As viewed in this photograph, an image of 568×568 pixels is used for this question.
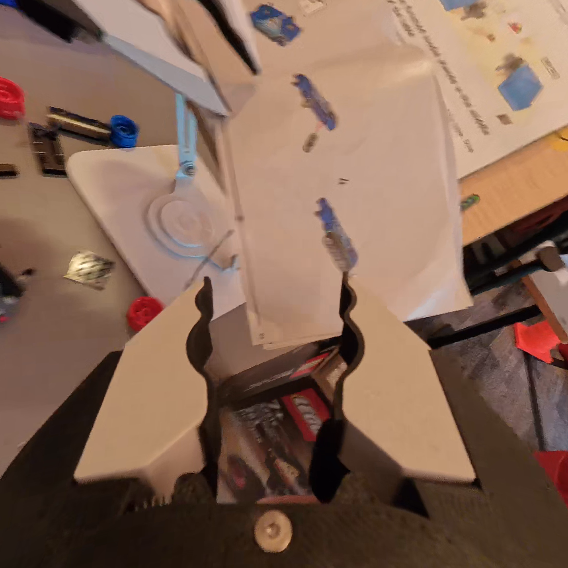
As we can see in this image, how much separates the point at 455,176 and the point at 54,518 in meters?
0.23

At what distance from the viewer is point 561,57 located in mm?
228

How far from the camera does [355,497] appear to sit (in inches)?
2.14

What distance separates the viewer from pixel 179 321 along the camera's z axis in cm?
10.0

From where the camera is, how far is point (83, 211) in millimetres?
327

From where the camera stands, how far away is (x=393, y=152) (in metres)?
0.19

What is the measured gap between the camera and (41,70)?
37.4 cm

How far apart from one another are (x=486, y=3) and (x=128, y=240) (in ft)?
1.14

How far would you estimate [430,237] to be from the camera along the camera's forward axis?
0.644 feet

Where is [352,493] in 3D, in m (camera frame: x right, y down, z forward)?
(0.012, 0.038, 0.055)

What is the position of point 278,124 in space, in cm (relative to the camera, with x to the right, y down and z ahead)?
(-0.4, -8.7, 18.6)

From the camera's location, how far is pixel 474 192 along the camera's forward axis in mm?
219

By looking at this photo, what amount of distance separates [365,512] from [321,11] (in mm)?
271

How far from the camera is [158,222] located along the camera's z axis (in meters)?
0.36

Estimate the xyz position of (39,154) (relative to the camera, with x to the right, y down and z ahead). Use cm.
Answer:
(-24.1, -12.5, 32.1)

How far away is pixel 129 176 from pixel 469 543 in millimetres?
419

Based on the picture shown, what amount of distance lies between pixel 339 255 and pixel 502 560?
0.499 feet
